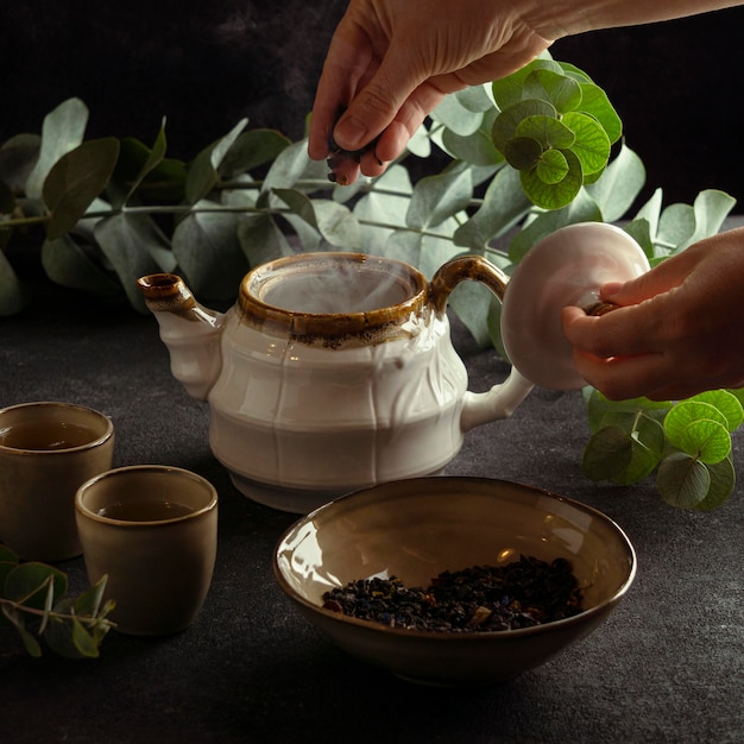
Could you tell me the width of the small ceramic cup located at (150, 543) (centimetres)? Answer in a sentence. A grasp on the small ceramic cup located at (150, 543) requires a jaw opening of about 6.1 centimetres.
Please tell me the depth of the teapot handle located at (439, 304) as seen from the camera. [centimetres] Answer in a sentence. From the lens, the teapot handle located at (439, 304) is about 99.1 centimetres away.
Can you estimate how long the teapot handle located at (439, 304) is (centimetres)? Answer in a sentence. The longest side of the teapot handle located at (439, 304) is approximately 8.9 centimetres.
If you measured the ceramic bowl located at (441, 544) with a tape, what would you get along its longest side (centimetres)? Answer in a sentence. Physically, the ceramic bowl located at (441, 544) is about 17.1 centimetres in length.
How far does the camera sit from the small ceramic cup located at (150, 543) (centimetres)? Answer in a sentence. The estimated depth of the small ceramic cup located at (150, 543) from the camera is 83.3 centimetres.
